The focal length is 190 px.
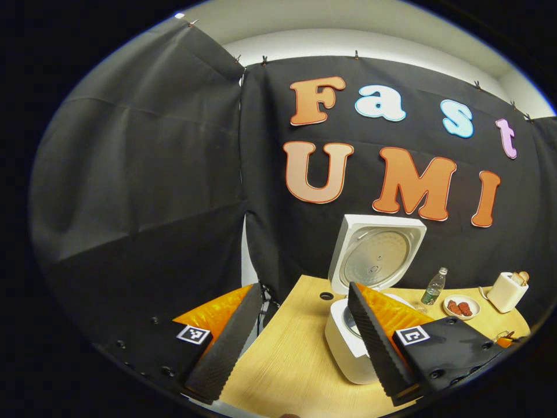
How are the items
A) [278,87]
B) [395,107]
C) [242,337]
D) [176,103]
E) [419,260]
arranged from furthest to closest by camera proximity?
[278,87]
[419,260]
[395,107]
[176,103]
[242,337]

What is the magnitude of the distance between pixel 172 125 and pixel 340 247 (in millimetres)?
671

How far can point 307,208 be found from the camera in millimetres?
880

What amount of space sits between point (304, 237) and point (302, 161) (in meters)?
0.429

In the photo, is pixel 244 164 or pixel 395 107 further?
pixel 244 164

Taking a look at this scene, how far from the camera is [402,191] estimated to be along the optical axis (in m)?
0.642

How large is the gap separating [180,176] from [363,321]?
65.7cm

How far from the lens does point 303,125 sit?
79.9 centimetres

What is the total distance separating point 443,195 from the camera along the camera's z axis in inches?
21.85

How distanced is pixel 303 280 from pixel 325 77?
1.161 m

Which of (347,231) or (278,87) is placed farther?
(278,87)

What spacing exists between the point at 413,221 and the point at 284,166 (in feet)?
2.209

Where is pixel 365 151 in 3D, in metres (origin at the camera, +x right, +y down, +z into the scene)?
(0.364, -0.280, 0.690)

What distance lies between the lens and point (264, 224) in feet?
3.388

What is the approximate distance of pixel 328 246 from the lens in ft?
2.822

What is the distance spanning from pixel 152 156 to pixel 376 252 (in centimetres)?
70.2

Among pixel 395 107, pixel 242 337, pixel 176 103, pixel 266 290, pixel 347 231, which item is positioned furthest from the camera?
pixel 266 290

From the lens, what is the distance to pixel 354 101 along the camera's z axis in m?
0.664

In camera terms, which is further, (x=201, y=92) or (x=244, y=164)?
(x=244, y=164)

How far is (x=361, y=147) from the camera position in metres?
0.694

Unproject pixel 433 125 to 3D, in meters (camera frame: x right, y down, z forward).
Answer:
(0.661, -0.430, 0.521)

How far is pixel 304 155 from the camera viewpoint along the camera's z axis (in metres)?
0.829

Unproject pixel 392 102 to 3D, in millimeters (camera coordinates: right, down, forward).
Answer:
(491, -555, 585)
